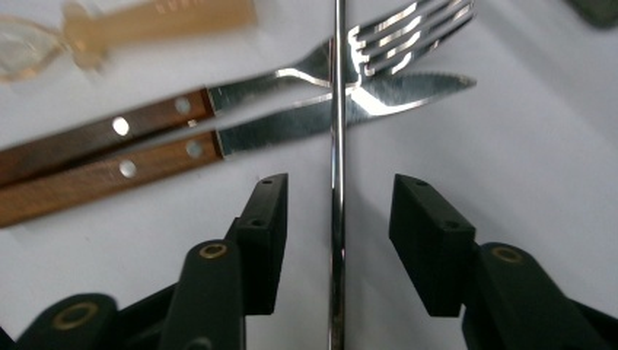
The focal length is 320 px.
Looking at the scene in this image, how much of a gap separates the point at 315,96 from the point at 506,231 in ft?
0.309

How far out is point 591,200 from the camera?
123 millimetres

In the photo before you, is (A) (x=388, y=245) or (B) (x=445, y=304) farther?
(A) (x=388, y=245)

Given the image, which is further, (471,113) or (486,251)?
(471,113)

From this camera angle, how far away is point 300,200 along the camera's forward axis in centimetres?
12.9

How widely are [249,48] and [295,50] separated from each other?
0.76 inches

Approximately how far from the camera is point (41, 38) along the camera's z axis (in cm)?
13.6

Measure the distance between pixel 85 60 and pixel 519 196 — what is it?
0.616 ft

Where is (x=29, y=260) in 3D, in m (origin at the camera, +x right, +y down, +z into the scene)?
(-0.121, 0.037, 0.137)

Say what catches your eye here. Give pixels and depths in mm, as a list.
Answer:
- metal chopstick (337, 146): 129 mm
- steel rod (337, 168): 129 mm
- plastic spoon (131, 22): 127 mm

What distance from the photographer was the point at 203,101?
12.6cm

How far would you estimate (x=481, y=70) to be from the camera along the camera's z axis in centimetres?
13.0

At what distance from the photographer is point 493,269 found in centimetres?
6.2

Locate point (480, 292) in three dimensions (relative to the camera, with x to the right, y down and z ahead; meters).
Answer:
(0.034, 0.023, 0.063)

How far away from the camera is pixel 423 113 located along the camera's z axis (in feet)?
0.429

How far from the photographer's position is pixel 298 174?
5.19 inches

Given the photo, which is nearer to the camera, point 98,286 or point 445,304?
point 445,304

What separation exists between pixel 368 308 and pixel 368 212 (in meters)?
0.038
